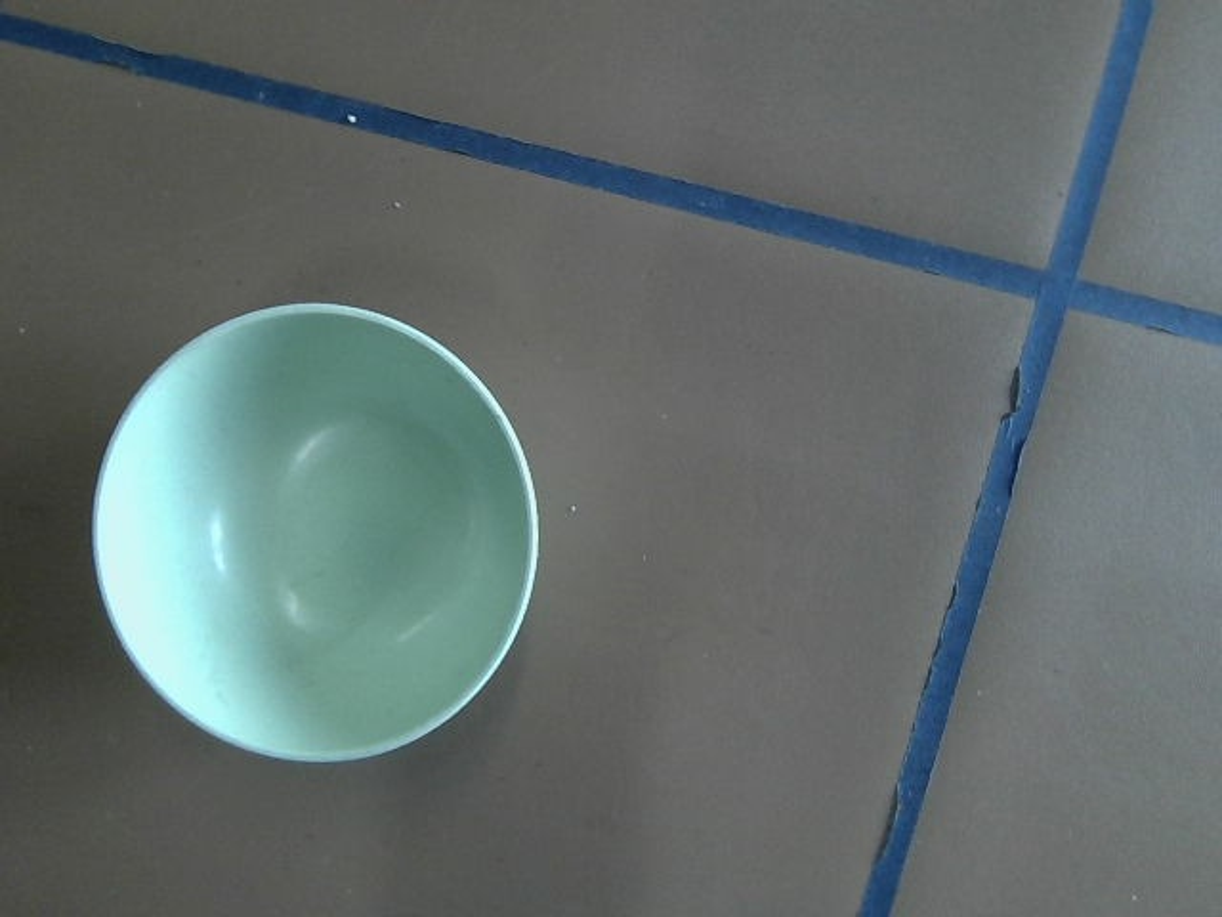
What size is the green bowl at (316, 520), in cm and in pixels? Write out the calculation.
True size ~ 13.4 cm
Edges: (316, 304), (316, 759)
Size in the image = 759 - 304 = 455 px
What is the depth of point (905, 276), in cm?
29.8
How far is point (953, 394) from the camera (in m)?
0.30
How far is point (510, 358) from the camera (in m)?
0.31
